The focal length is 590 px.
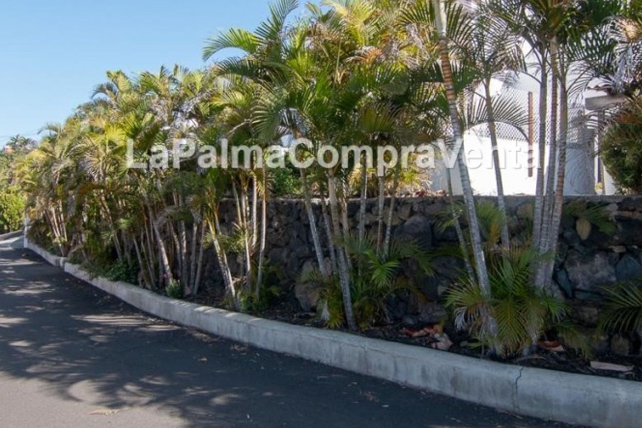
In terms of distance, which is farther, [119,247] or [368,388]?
[119,247]

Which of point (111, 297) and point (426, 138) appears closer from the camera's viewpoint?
point (426, 138)

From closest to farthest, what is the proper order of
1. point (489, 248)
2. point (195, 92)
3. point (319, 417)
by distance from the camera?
1. point (319, 417)
2. point (489, 248)
3. point (195, 92)

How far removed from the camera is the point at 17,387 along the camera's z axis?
6.00 meters

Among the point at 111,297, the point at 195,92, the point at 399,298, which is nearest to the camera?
the point at 399,298

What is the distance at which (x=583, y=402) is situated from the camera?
4.66 meters

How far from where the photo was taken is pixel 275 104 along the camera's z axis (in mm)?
6804

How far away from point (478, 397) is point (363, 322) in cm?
205

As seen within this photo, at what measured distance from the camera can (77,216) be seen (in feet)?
51.6

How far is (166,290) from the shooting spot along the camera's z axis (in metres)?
10.9

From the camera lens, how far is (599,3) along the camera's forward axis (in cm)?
503

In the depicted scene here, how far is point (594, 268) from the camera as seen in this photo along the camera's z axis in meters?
5.76

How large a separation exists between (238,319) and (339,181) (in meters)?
2.26

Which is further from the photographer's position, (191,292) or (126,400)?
(191,292)

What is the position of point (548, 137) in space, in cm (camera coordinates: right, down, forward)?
(244, -82, 628)

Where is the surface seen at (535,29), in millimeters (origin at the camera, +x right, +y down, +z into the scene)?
(1956, -1684, 5309)

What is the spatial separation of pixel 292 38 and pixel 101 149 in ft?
17.5

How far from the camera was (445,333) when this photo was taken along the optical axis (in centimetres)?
646

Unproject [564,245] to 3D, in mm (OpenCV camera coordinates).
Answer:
(2464, 316, 5980)

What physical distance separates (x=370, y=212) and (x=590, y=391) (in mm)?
3960

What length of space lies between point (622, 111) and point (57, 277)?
14988 mm

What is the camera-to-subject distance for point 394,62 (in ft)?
20.0

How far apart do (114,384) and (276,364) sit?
1699 millimetres
